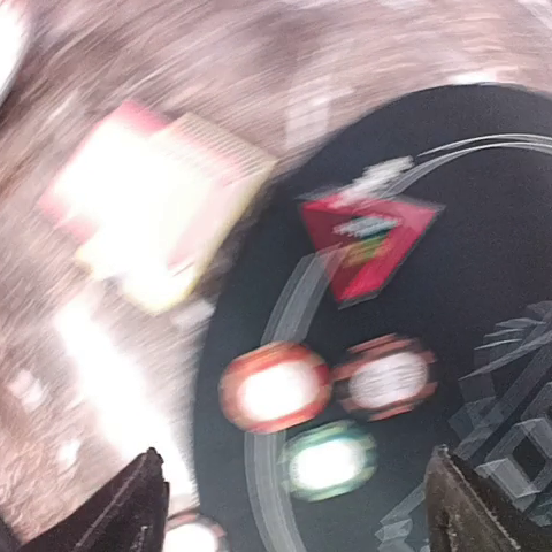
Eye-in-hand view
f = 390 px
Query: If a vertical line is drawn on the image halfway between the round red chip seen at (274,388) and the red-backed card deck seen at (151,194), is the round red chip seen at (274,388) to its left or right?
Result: right
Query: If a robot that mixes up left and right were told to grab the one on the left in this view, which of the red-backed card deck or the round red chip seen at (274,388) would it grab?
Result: the round red chip
